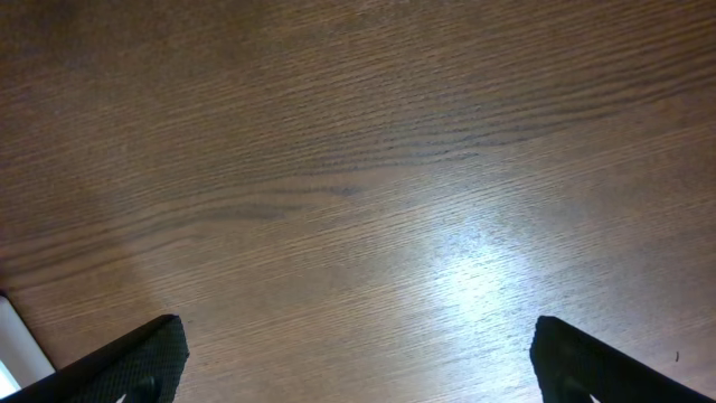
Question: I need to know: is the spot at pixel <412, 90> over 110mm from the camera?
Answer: yes

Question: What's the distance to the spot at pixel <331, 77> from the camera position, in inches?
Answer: The camera is 7.9in from the spot at pixel <331, 77>.

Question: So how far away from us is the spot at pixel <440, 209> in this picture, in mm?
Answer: About 233mm from the camera.

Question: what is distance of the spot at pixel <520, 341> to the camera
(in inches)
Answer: About 10.8in.

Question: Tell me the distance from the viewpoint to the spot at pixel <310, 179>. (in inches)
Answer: Around 8.6in.

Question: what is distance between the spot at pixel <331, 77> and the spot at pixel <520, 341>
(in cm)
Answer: Estimated: 23.6cm.

